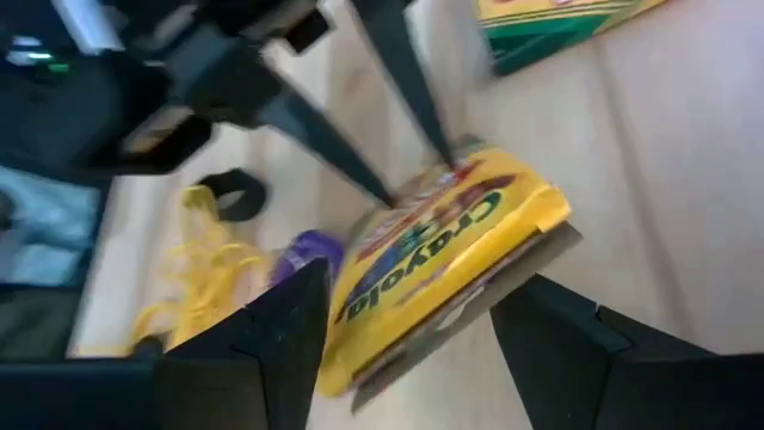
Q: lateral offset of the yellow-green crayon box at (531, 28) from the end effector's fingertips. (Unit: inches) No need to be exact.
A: right 2
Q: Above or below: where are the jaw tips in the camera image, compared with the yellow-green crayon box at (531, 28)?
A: below
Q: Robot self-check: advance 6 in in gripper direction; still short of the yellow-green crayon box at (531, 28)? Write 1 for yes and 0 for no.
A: 0
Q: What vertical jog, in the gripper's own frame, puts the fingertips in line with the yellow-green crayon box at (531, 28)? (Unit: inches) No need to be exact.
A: up 3
